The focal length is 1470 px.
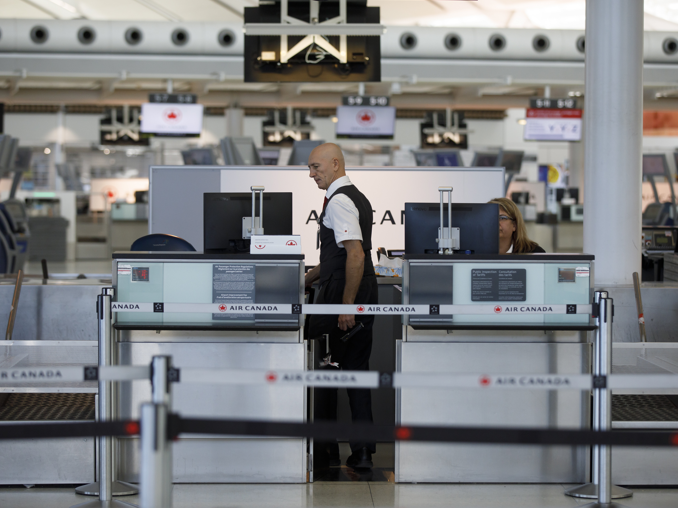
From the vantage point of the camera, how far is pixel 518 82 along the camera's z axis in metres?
24.5

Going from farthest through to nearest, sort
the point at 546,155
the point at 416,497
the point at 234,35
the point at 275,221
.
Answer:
the point at 546,155
the point at 234,35
the point at 275,221
the point at 416,497

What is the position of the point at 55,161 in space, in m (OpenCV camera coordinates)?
(-7.52, -2.46, 38.96)

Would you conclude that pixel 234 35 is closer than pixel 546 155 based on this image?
Yes

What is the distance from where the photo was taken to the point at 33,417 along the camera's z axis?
6.91 m

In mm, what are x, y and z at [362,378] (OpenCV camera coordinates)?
(70, 370, 4344)

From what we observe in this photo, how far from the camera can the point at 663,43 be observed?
2348cm

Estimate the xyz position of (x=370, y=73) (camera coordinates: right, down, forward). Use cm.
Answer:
(31, -174, 1414)

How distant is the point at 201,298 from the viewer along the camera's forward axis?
6616 millimetres

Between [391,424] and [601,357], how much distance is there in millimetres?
2500

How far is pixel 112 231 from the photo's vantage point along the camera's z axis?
27.1 metres

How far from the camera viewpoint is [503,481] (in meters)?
6.61

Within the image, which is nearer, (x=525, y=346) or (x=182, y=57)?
(x=525, y=346)

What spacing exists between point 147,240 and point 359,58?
5.18 m

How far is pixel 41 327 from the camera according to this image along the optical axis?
9156 millimetres

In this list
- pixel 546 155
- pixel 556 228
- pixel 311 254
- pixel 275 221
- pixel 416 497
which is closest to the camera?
pixel 416 497

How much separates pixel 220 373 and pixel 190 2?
2590 centimetres

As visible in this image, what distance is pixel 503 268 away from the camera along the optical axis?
6693 mm

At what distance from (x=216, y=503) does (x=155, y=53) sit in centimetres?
1757

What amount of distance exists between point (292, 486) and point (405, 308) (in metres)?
0.95

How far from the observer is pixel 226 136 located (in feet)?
84.2

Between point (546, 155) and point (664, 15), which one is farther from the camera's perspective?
point (546, 155)

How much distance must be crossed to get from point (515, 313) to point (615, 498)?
89cm
